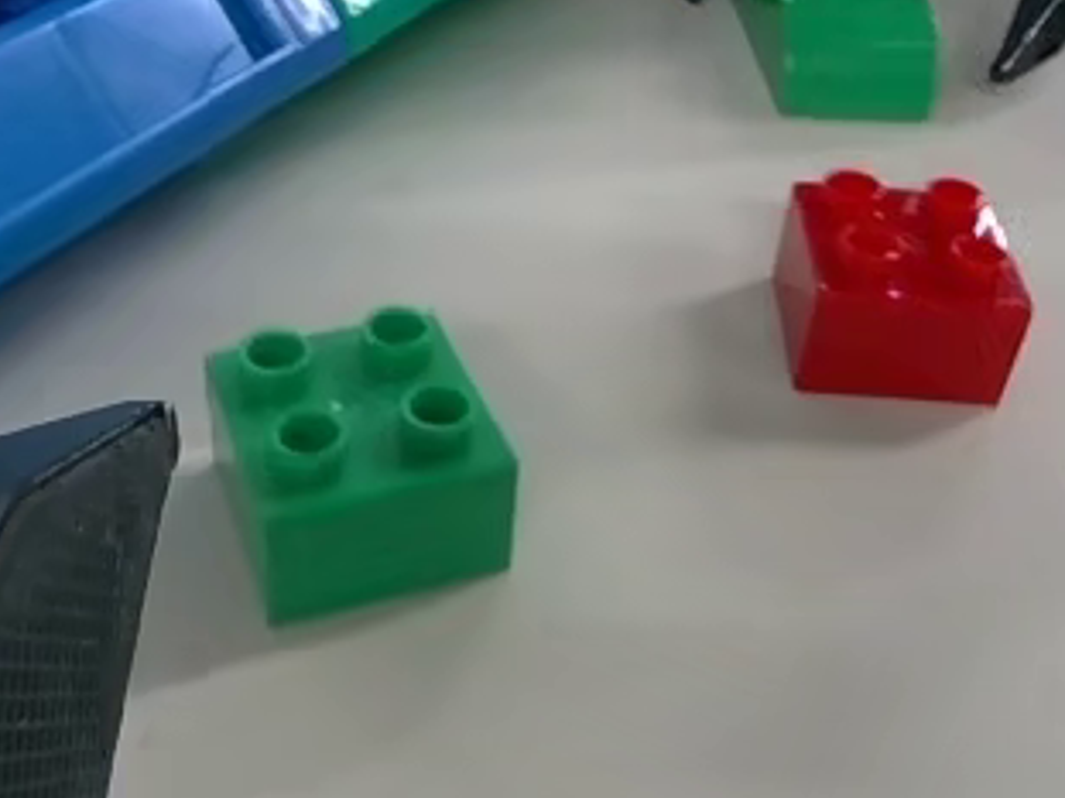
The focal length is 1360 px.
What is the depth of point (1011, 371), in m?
0.210
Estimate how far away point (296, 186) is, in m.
0.236
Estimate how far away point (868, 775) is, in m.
0.150
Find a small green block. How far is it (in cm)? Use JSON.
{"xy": [357, 457], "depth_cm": 15.8}
